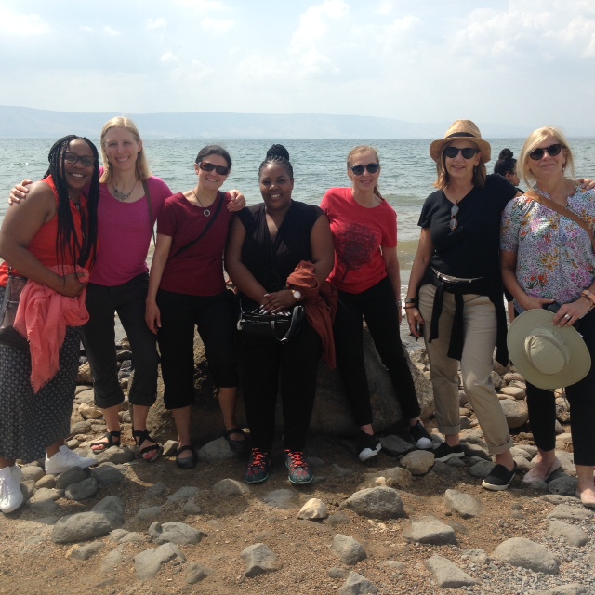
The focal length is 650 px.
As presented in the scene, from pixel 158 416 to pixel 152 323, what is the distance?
3.36 ft

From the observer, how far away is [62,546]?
3852 mm

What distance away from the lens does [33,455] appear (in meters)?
4.47

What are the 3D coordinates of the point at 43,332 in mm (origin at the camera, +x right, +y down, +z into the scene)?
(-1668, 229, 4266)

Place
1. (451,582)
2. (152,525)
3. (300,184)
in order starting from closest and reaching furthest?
(451,582) → (152,525) → (300,184)

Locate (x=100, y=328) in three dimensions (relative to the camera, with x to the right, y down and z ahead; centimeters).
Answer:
(-146, 23, 482)

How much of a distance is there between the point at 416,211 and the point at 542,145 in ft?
54.6

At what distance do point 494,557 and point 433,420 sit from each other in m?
2.46

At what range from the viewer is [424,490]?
453 cm

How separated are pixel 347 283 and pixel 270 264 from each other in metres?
0.68

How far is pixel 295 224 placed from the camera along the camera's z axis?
4680 millimetres

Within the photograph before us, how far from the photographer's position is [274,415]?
16.2 ft

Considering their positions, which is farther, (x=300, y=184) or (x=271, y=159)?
(x=300, y=184)

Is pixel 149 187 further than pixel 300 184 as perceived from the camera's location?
No

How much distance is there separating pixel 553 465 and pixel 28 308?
12.5 feet

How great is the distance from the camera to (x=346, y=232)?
4.93m

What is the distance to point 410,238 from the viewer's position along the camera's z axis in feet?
50.0

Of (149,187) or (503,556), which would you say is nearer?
(503,556)

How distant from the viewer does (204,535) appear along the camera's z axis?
3.89m

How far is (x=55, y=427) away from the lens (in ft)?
15.2

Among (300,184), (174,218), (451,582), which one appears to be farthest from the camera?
(300,184)

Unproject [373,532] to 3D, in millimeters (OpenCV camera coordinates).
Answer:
(454, 1408, 3900)

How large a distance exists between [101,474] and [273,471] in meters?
1.25
